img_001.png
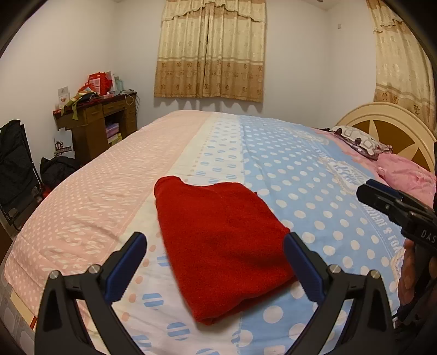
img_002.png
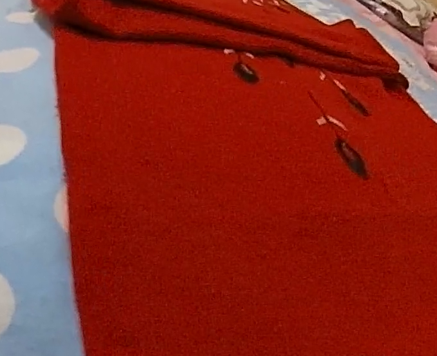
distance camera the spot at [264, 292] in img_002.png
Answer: 13.8 centimetres
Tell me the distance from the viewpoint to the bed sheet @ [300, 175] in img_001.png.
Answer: 49.9 centimetres
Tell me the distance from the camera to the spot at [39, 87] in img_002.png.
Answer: 18.3 centimetres
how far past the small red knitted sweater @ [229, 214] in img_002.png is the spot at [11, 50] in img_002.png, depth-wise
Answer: 4.4 centimetres
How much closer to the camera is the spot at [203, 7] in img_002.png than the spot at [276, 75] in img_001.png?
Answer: 151.1 centimetres
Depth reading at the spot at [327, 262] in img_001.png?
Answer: 23.2 centimetres
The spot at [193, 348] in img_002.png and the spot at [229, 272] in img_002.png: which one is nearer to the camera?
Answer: The spot at [193, 348] in img_002.png
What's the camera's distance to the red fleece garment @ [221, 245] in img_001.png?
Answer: 17.7 centimetres
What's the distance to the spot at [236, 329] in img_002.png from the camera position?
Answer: 12.3 centimetres
